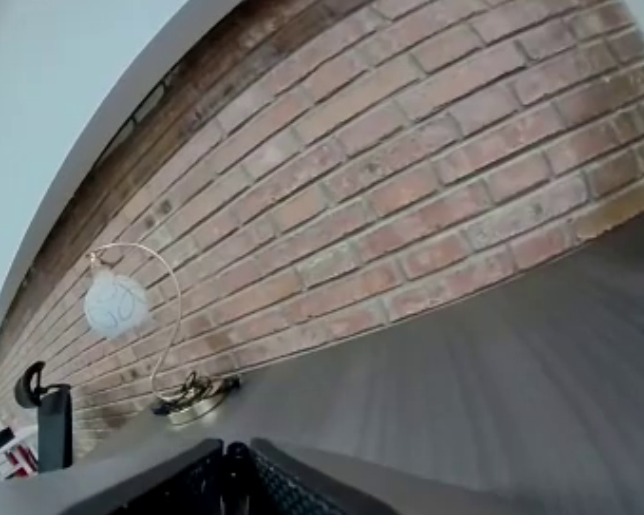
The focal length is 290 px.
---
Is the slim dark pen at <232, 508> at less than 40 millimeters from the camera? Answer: No.
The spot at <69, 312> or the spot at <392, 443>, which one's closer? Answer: The spot at <392, 443>.
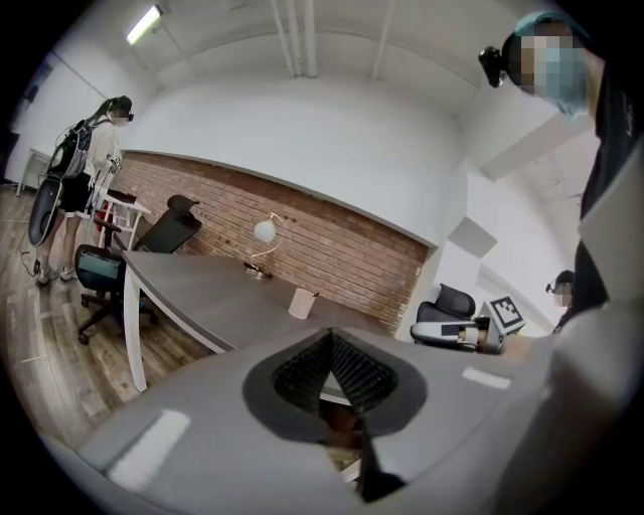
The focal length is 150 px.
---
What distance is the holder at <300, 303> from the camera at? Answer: About 585 millimeters.
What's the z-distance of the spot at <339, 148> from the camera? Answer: About 1004 millimeters.
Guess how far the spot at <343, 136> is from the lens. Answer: About 1009 millimeters.
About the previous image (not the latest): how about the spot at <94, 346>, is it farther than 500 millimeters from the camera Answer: Yes.
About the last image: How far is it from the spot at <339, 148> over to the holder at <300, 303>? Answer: About 1112 millimeters.
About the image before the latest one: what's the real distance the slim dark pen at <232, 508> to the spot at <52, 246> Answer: About 1180 millimeters.
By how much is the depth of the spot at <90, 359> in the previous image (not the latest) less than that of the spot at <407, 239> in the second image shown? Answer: 290 millimeters.
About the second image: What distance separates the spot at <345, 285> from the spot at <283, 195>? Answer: About 848 millimeters.
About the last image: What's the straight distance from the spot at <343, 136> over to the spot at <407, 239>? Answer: About 969 millimeters.
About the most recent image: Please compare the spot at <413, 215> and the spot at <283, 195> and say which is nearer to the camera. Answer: The spot at <413, 215>.
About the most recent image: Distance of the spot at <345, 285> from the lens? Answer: About 1088 millimeters.
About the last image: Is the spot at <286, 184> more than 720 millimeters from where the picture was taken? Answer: Yes.
